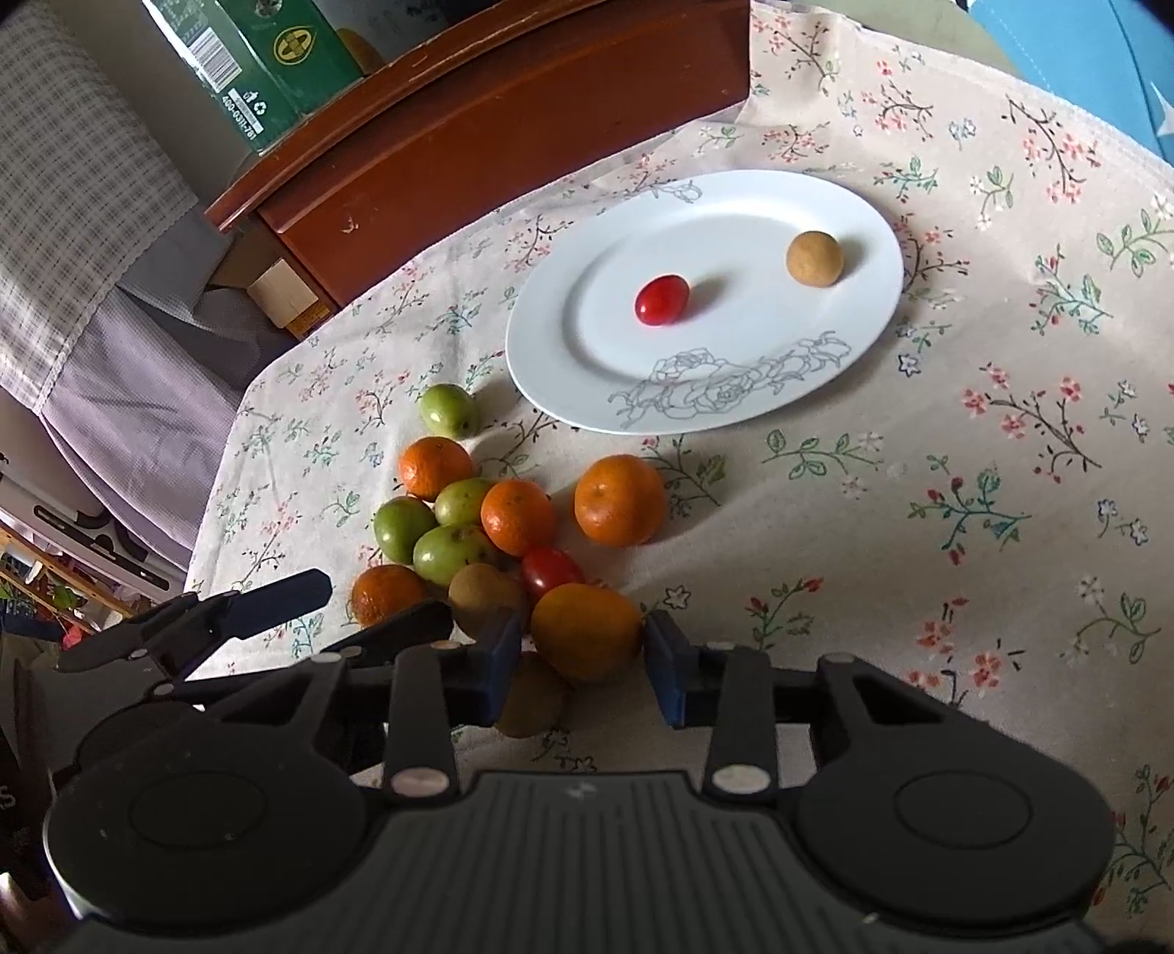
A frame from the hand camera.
> From where this photo was taken, how far away is the cherry tomato at pixel column 662, row 299 (inches)? Format: JSON
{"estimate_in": 9.5}
> I need the width of the orange at pixel column 621, row 501. Give it in inches. Format: JSON
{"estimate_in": 1.3}
> Compare the white plate with the orange at pixel column 621, row 501: which one is closer to the camera? Format: JSON
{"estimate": "orange"}
